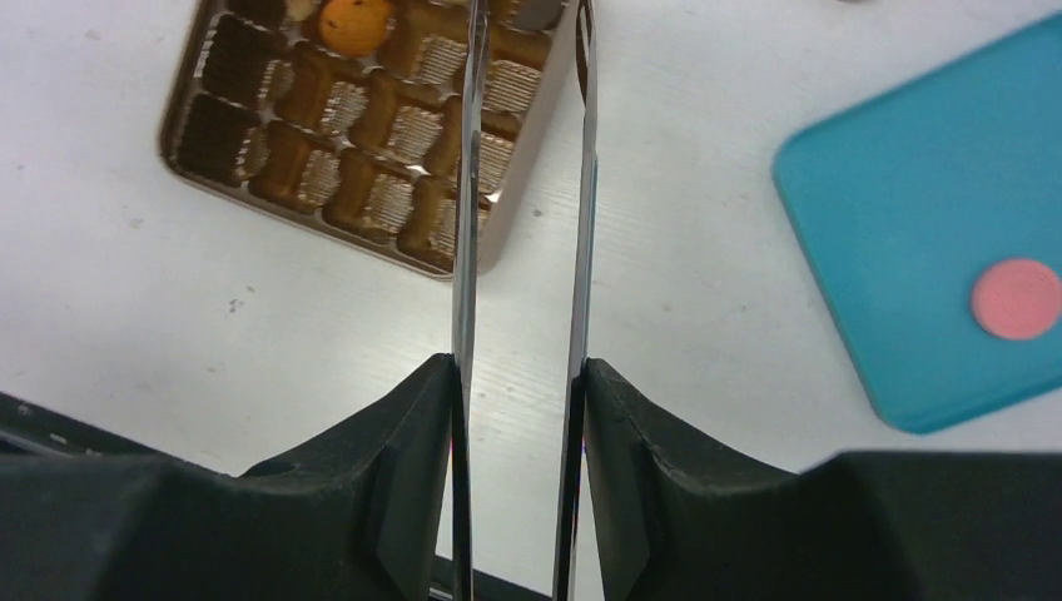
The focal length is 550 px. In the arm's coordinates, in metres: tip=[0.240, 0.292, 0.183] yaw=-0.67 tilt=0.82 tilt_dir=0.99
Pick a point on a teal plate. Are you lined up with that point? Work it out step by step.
Teal plate: pixel (877, 213)
Spot straight below the gripper: (550, 314)
Gap right in the picture ≈ 0.185 m
Gap up in the picture ≈ 0.058 m
Picture right, in the arm's axes = (cos(yaw), sin(yaw)) = (cos(-0.67), sin(-0.67)) = (0.784, -0.621)
Picture up, in the arm's axes = (-sin(yaw), cos(yaw)) = (0.621, 0.784)
Move = gap right × picture right + gap up × picture up = 0.185 × (0.784, -0.621) + 0.058 × (0.621, 0.784) = (0.181, -0.069) m
Target = tip + move = (0.240, 0.292) + (0.181, -0.069) = (0.421, 0.223) m
Distance to move = √(0.181² + (-0.069)²) = 0.194 m
Lined up (within 0.02 m)? 0.194 ≥ 0.02, so no
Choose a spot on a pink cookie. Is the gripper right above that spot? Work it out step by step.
Pink cookie: pixel (1017, 298)
Spot straight below the gripper: (550, 314)
Gap right in the picture ≈ 0.257 m
Gap up in the picture ≈ 0.011 m
Picture right, in the arm's axes = (cos(yaw), sin(yaw)) = (cos(-0.67), sin(-0.67)) = (0.784, -0.621)
Picture up, in the arm's axes = (-sin(yaw), cos(yaw)) = (0.621, 0.784)
Move = gap right × picture right + gap up × picture up = 0.257 × (0.784, -0.621) + 0.011 × (0.621, 0.784) = (0.208, -0.151) m
Target = tip + move = (0.240, 0.292) + (0.208, -0.151) = (0.448, 0.141) m
Distance to move = √(0.208² + (-0.151)²) = 0.257 m
Lined up (within 0.02 m)? 0.257 ≥ 0.02, so no
